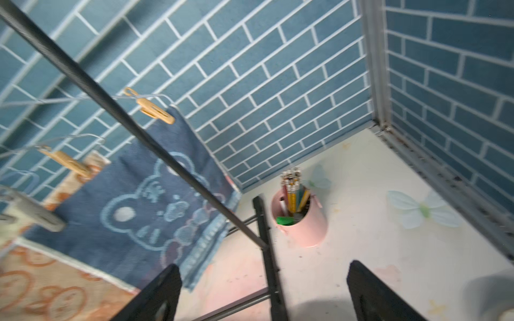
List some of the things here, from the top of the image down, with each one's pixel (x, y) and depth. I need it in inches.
- blue towel: [137, 218]; 11.2 in
- green marker: [282, 220]; 13.9 in
- pink mug: [310, 232]; 14.3 in

